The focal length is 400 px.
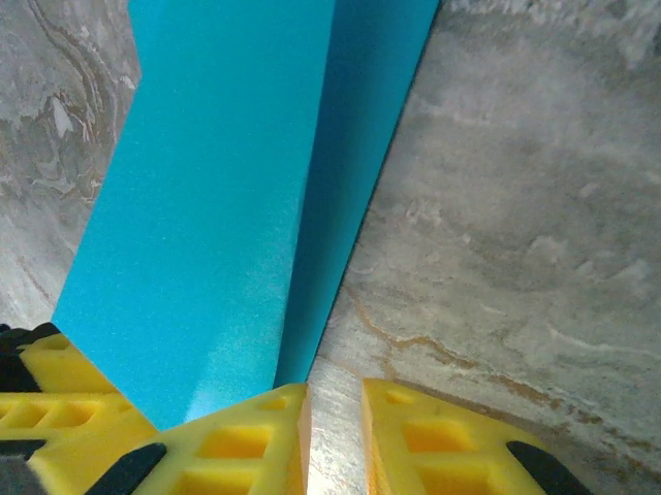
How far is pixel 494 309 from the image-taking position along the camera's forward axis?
7.4 centimetres

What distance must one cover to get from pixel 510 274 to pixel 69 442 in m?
0.118

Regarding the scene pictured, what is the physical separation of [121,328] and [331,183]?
76 millimetres

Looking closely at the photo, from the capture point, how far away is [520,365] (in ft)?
0.241

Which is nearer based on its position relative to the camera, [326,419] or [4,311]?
[326,419]

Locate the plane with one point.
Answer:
(227, 206)

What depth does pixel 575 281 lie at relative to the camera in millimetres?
63

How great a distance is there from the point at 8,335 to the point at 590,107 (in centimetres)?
19.9

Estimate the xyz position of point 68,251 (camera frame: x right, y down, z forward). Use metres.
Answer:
(-0.160, 0.002, 0.243)

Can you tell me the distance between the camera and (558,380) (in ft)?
0.229

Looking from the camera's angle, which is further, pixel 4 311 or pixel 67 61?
pixel 4 311

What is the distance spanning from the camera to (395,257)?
8.5 centimetres

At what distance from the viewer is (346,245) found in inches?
3.55

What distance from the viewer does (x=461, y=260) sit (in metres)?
0.075

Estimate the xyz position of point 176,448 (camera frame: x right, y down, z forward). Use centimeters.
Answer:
(-2.5, 3.2, 6.4)

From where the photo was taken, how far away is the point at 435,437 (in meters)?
0.072

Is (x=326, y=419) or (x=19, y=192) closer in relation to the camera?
(x=326, y=419)
